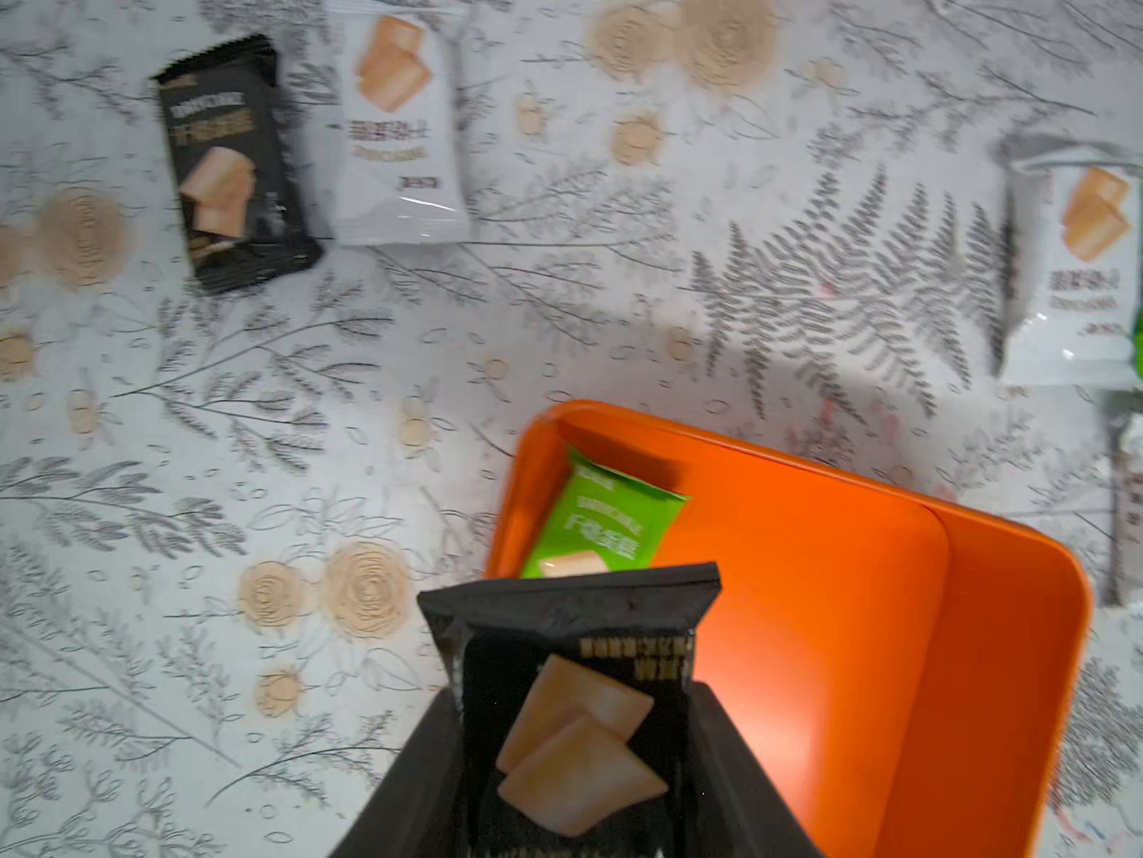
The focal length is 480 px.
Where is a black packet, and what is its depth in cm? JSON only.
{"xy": [251, 242], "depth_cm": 19.0}
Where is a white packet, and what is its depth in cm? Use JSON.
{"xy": [1074, 191], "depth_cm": 18.7}
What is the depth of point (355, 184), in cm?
19.0
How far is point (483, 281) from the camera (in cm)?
20.3
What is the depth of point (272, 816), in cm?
20.6
